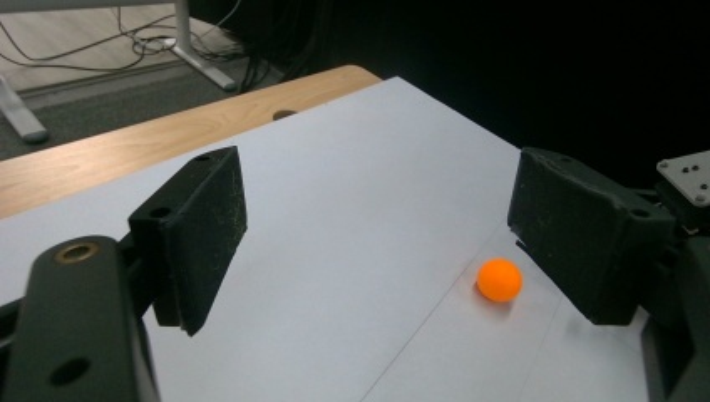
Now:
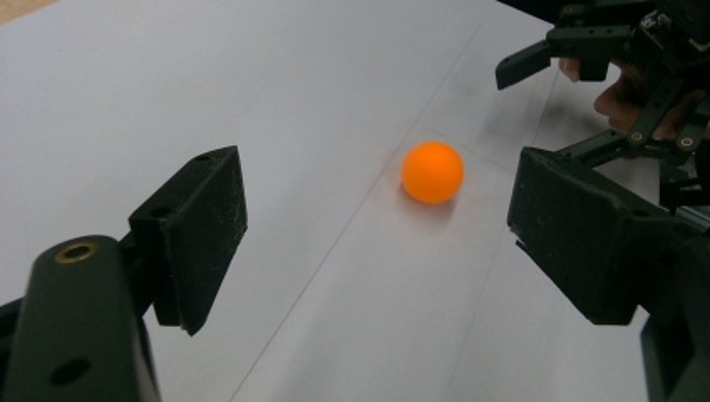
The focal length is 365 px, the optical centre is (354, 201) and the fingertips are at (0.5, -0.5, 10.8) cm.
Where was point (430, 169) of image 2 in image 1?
[498, 277]
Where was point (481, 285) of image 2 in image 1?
[530, 364]
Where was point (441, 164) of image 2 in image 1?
[506, 275]
